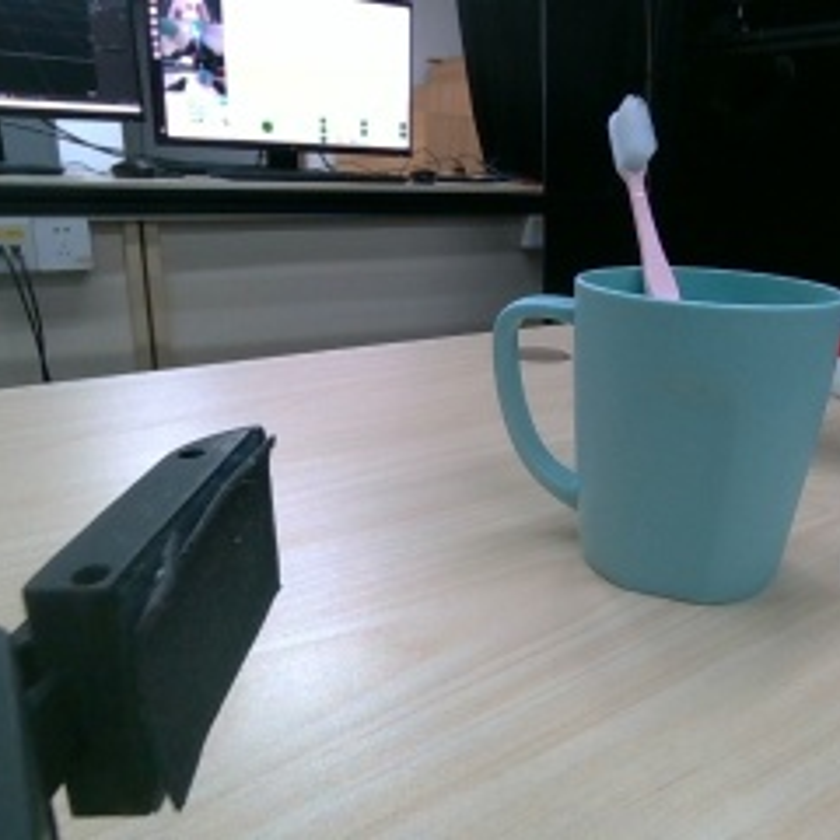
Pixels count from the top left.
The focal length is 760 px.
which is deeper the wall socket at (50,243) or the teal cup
the wall socket

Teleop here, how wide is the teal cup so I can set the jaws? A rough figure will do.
11 cm

